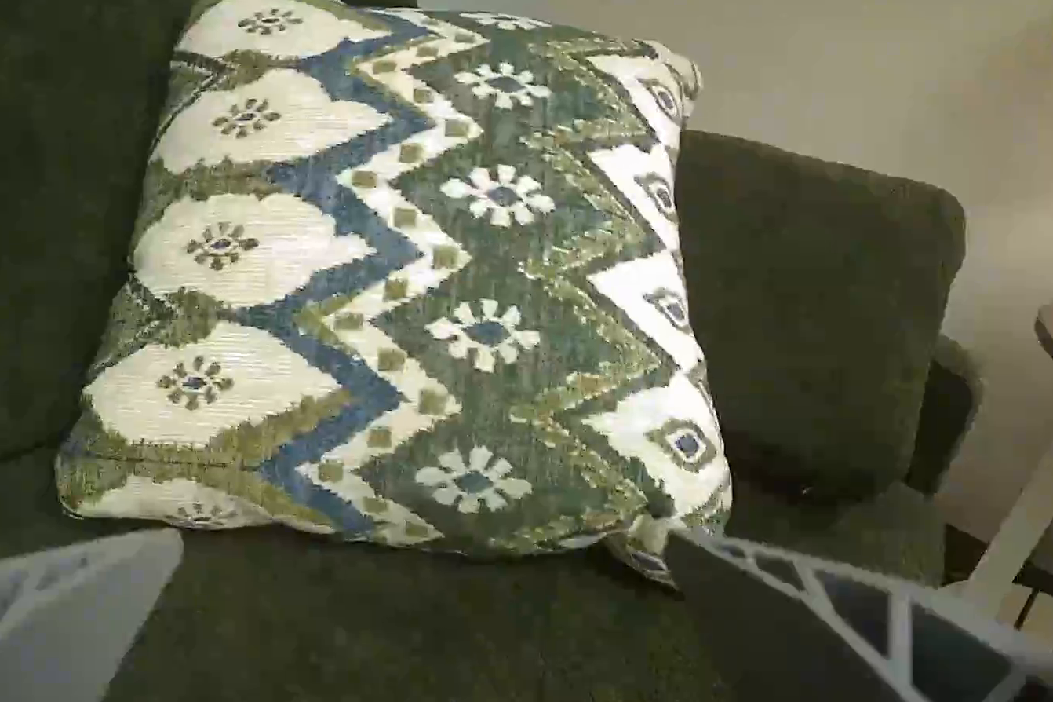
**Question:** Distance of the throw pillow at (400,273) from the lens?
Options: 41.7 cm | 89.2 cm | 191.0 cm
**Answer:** 41.7 cm

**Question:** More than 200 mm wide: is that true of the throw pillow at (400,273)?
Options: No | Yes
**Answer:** Yes

